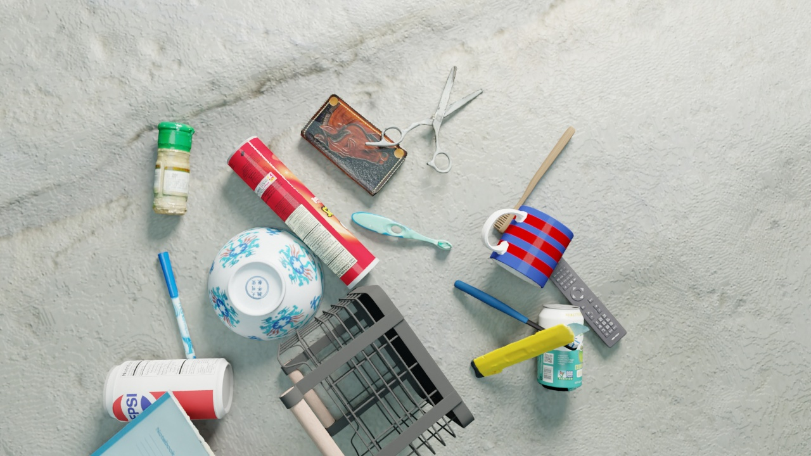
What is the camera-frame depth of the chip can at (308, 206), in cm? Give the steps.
Edges: (238, 146), (365, 276)
True size across the line of sight ≈ 22.2 cm
Size in the image = √((365 − 238)² + (276 − 146)²) = 182 px
Focal length ≈ 580 px
Distance from the camera = focal length × true size / size in the image = 580 × 22.2 / 182 = 70.7 cm
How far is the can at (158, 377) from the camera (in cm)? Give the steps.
Edges: (103, 391), (233, 388)
True size across the line of sight ≈ 15.5 cm
Size in the image = √((233 − 103)² + (391 − 388)²) = 130 px
Distance from the camera = focal length × true size / size in the image = 580 × 15.5 / 130 = 69.2 cm
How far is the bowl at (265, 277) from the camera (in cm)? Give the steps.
Edges: (207, 283), (323, 283)
True size across the line of sight ≈ 13.9 cm
Size in the image = 323 − 207 = 116 px
Distance from the camera = focal length × true size / size in the image = 580 × 13.9 / 116 = 69.5 cm
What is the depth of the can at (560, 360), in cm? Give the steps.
Edges: (561, 304), (559, 390)
True size across the line of sight ≈ 10.8 cm
Size in the image = √((561 − 559)² + (390 − 304)²) = 86 px
Distance from the camera = focal length × true size / size in the image = 580 × 10.8 / 86 = 72.8 cm
